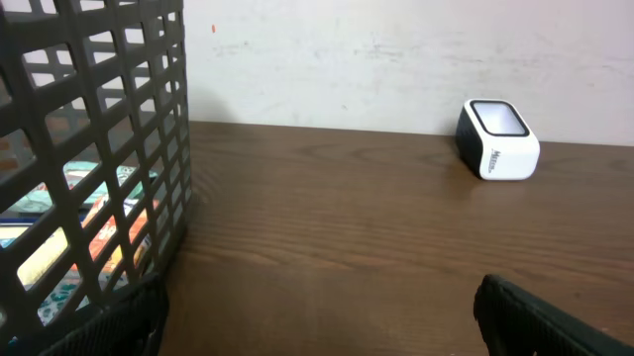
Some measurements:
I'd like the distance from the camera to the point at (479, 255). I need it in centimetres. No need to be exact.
It's 34cm away.
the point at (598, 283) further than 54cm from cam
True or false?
false
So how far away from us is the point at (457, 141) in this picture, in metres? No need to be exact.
Around 0.56m.
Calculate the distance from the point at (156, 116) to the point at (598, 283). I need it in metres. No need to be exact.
Just about 0.43m.
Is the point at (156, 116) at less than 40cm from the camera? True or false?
true
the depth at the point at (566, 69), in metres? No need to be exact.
0.54m, roughly.
